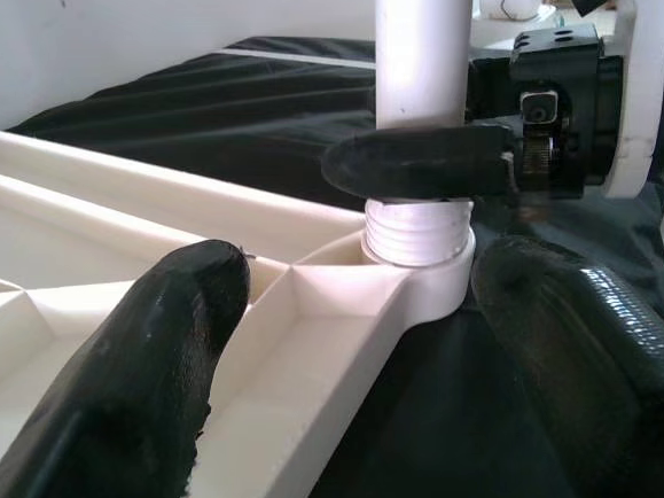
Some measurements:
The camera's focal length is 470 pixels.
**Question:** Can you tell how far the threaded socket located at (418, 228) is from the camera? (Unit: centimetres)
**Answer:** 20.1 centimetres

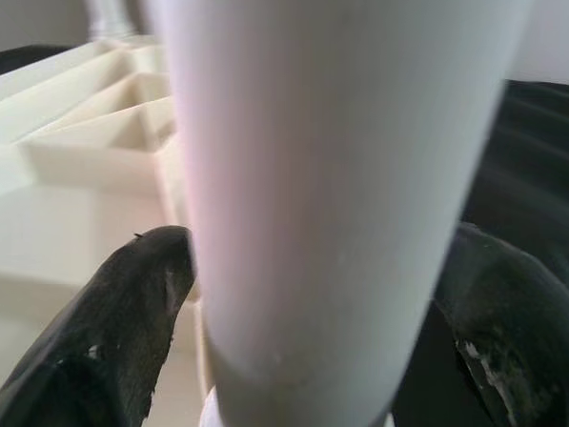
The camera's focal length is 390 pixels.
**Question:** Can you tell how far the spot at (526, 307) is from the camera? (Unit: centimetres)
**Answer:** 6.4 centimetres

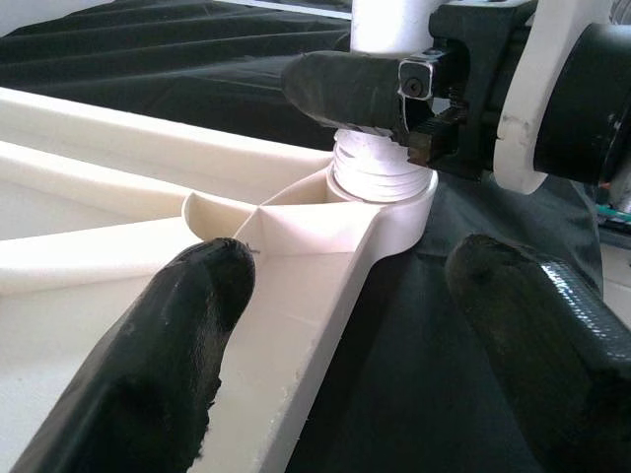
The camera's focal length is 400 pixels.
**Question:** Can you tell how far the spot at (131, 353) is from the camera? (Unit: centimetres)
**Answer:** 5.8 centimetres

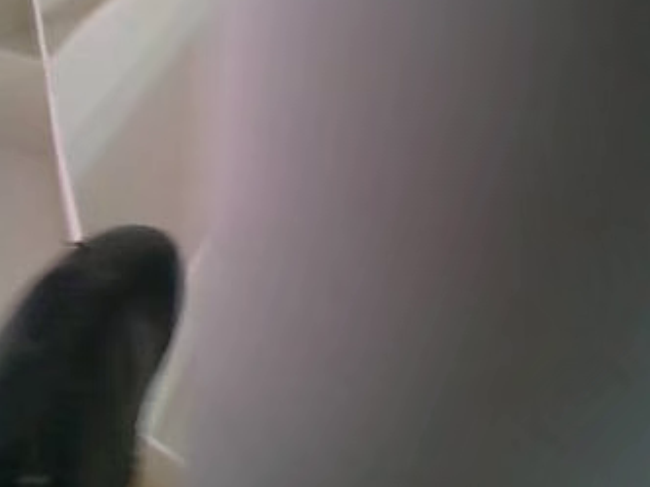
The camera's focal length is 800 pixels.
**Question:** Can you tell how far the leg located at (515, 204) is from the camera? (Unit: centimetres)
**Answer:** 6.4 centimetres

